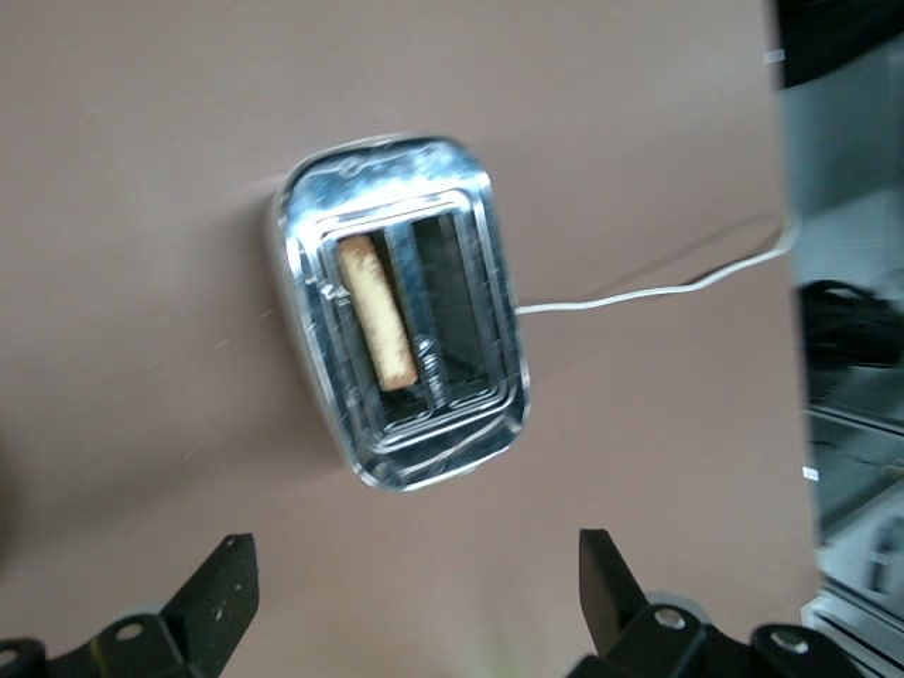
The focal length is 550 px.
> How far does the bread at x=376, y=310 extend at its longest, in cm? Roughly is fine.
11cm
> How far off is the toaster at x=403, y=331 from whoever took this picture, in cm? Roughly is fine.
39cm
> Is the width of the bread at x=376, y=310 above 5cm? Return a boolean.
False
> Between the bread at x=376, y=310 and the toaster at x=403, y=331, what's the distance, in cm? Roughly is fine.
3cm
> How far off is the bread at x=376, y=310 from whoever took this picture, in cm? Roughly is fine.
38cm
